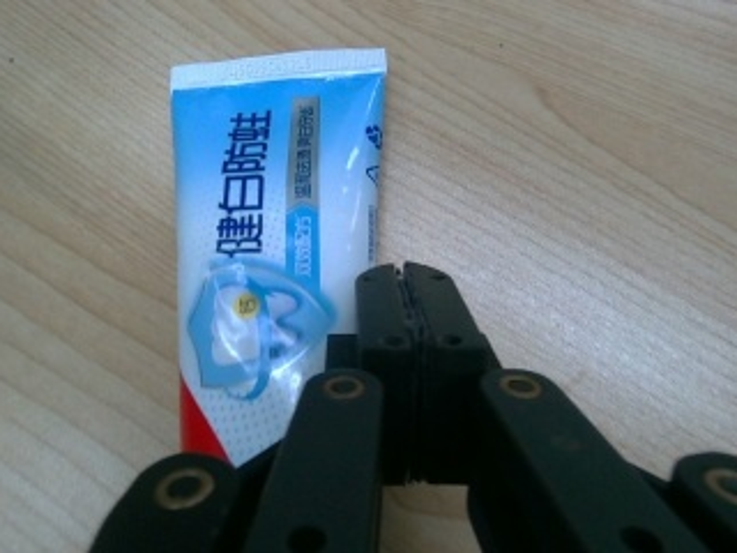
Q: distance from camera to the point at (153, 406) (metres)? Digits only.
A: 0.130
Q: Estimate the distance from the camera to the point at (127, 44). I need it in metres. Digits only.
A: 0.149
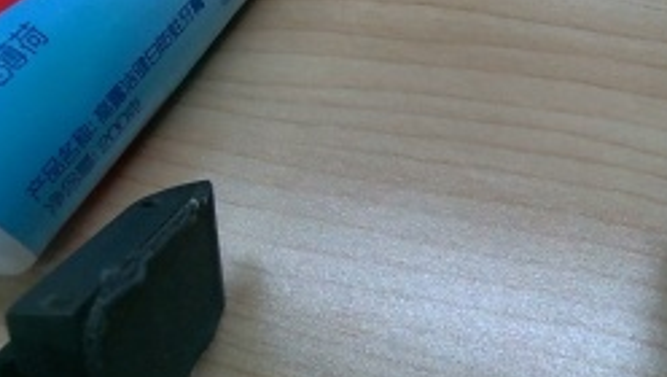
Q: distance from camera to the toothpaste tube seen at (73, 30) (metres)? Digits only.
A: 0.100
Q: Estimate the distance from the camera to the point at (504, 364). I need it in metres. Digits only.
A: 0.098
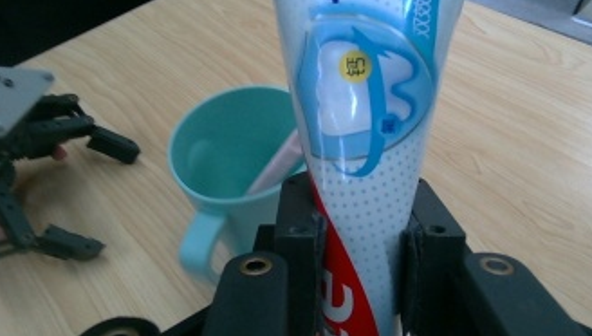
Q: distance from camera to the teal mug seen at (233, 172) (metres)? Digits only.
A: 0.275
Q: Estimate the distance from the camera to the point at (35, 176). I need it in metres. Digits only.
A: 0.366
